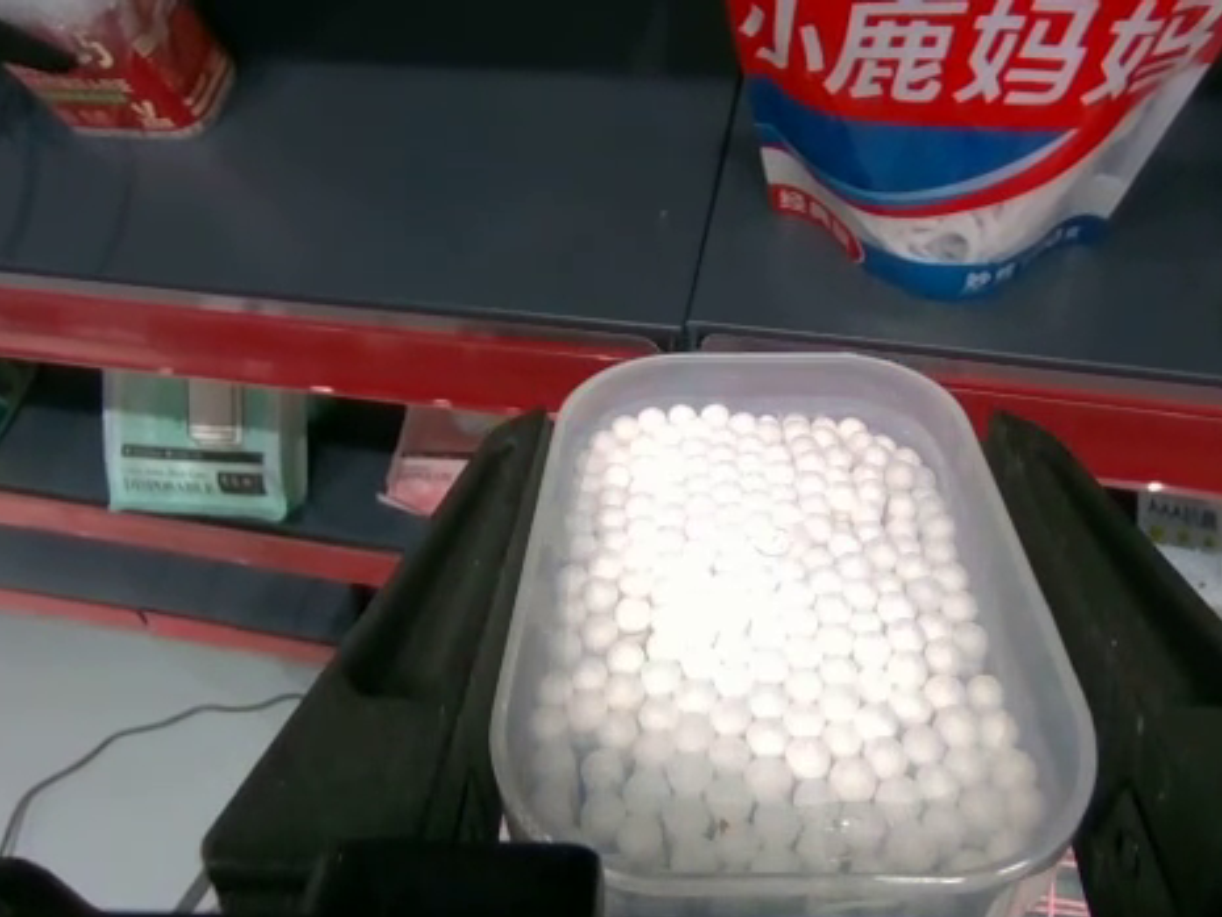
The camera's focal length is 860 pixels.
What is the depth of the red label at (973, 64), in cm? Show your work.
Real span ≈ 13.2 cm
Edges: (742, 64), (1202, 64)
Span in the image = 1202 - 742 = 460 px
Depth = focal length * real span / span in the image = 860 * 13.2 / 460 = 24.7 cm
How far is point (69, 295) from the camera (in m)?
0.363
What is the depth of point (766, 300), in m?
0.312
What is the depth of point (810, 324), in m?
0.306
